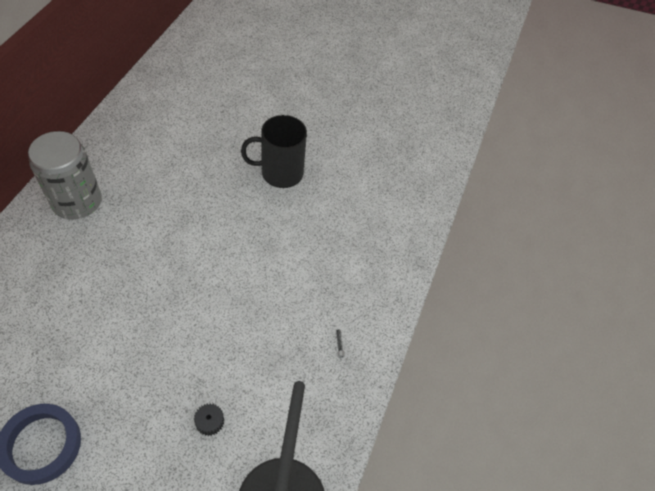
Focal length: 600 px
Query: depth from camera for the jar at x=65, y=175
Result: around 94.6 cm
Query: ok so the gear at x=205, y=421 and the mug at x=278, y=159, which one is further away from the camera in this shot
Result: the mug
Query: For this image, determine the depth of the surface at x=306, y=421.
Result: around 88.9 cm
